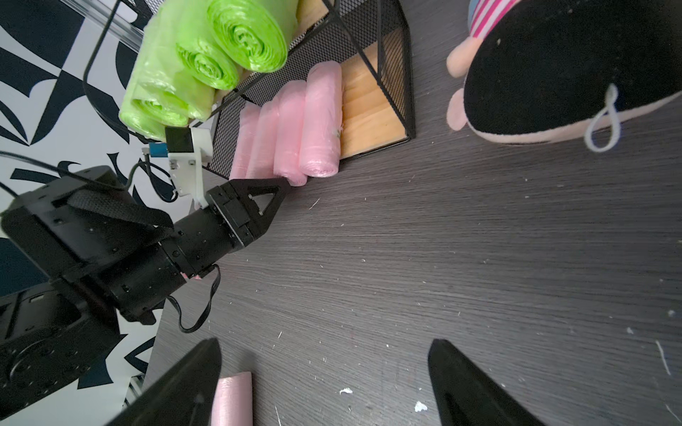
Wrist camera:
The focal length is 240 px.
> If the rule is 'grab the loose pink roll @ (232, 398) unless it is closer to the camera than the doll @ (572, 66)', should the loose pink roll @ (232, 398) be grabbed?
yes
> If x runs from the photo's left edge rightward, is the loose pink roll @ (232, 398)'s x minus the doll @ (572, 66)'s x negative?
yes
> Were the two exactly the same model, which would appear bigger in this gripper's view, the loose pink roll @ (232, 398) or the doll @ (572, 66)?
the doll
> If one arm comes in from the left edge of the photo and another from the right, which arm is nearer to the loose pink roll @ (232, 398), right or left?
left
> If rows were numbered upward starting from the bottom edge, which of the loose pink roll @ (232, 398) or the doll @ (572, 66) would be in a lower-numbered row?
the loose pink roll
